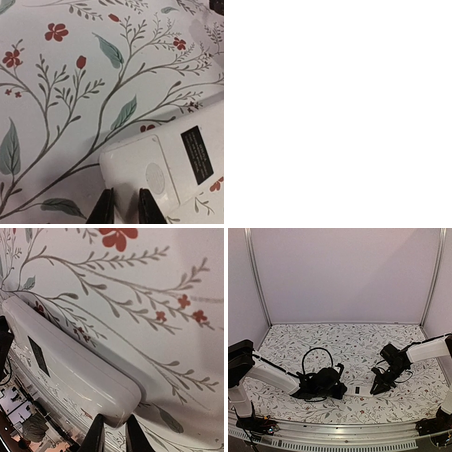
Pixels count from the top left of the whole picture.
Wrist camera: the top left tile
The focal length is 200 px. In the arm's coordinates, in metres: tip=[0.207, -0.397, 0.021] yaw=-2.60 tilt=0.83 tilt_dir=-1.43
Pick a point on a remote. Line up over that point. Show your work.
Remote: at (185, 157)
Spot straight below the gripper: (126, 198)
Offset right in the image: about 0.039 m
Offset up in the image: about 0.021 m
Image right, in the arm's axes = (cos(yaw), sin(yaw)) = (cos(-2.60), sin(-2.60)) = (-0.857, -0.516)
Image up, in the arm's axes = (-sin(yaw), cos(yaw)) = (0.516, -0.857)
Move = offset right * image right + offset up * image up = 0.039 * (-0.857, -0.516) + 0.021 * (0.516, -0.857) = (-0.023, -0.038) m
Goal = tip + move = (0.207, -0.397) + (-0.023, -0.038) = (0.184, -0.435) m
Distance to move = sqrt((-0.023)^2 + (-0.038)^2) = 0.044 m
Lined up already (within 0.02 m)? 0.044 >= 0.02, so no
